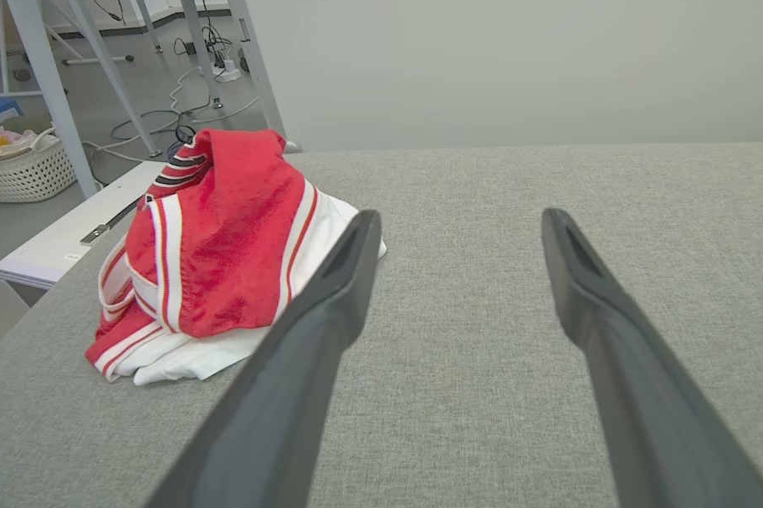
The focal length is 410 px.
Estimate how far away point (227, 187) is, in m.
0.243
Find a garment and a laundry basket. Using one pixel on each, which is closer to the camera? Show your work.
Garment: pixel (218, 251), depth ≈ 24.2 cm
Laundry basket: pixel (14, 166), depth ≈ 96.4 cm
Compare the depths: 24.2 < 96.4
Closer: garment
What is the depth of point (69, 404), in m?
0.233
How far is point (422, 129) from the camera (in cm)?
70.2
